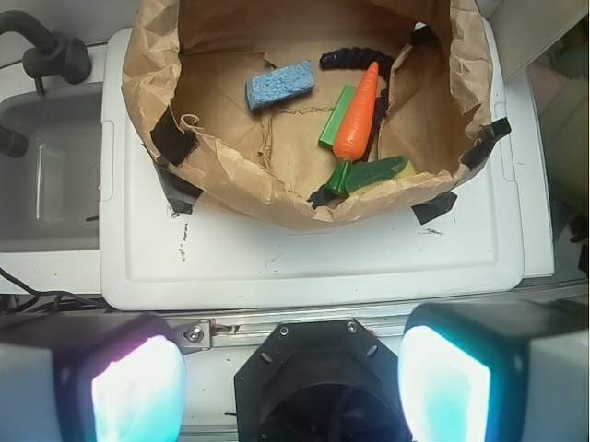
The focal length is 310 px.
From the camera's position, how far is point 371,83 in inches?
10.46

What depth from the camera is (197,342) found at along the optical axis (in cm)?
28.2

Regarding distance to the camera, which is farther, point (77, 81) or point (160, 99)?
point (77, 81)

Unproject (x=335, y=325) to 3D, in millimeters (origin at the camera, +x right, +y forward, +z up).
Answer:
(49, 270, -89)

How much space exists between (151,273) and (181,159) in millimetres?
153

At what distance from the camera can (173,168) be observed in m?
0.191

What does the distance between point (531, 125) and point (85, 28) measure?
49.1cm

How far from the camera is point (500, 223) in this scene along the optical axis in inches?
11.29

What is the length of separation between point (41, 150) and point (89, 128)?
64mm

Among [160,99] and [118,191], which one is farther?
[118,191]

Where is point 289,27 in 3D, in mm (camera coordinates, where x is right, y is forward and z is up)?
(10, 294, 198)

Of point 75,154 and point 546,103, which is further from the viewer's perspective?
point 546,103

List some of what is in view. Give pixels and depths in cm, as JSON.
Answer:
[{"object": "white counter", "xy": [303, 262], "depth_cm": 28.8}]

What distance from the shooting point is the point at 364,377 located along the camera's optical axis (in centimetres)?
21.7

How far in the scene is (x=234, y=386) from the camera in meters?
0.265

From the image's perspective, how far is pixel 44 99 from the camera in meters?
0.317

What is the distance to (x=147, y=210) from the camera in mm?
297

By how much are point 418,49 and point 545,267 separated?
250 mm
